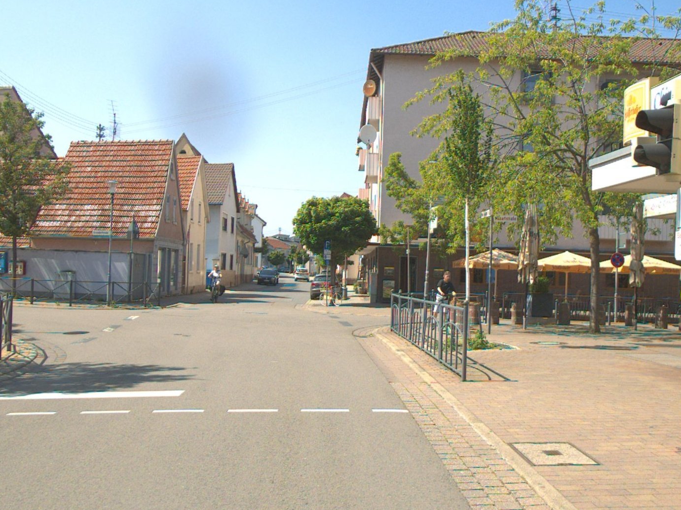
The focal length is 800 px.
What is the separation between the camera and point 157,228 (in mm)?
37587

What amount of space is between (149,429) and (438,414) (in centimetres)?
292

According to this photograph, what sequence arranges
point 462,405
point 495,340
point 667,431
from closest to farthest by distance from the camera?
1. point 667,431
2. point 462,405
3. point 495,340

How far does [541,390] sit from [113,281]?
86.9 ft

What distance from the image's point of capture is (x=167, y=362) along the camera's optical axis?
13.3 m

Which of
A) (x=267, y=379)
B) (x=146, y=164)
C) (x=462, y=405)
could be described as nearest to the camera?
(x=462, y=405)

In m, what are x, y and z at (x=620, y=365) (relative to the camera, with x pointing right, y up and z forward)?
(4.21, -1.60, 11.96)

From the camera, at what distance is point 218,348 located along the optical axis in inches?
622

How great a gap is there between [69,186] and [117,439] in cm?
3576

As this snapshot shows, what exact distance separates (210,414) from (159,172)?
33.0 m

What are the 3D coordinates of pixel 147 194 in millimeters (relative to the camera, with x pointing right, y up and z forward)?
(-9445, 2839, 39103)

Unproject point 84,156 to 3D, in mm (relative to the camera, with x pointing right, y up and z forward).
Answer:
(-13294, 4877, 41510)

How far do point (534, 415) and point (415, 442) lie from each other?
1781 mm

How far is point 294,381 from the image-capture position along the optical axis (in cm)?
1063

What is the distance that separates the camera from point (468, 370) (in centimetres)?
1156

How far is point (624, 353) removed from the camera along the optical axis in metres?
13.7

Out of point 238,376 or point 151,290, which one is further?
point 151,290

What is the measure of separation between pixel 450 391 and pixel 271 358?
4994 mm

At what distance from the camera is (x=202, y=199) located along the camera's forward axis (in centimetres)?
4953

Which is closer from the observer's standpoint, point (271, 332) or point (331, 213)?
point (271, 332)

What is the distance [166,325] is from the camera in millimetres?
22028

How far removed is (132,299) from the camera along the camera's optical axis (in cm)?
3353

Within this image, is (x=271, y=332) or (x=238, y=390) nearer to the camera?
(x=238, y=390)
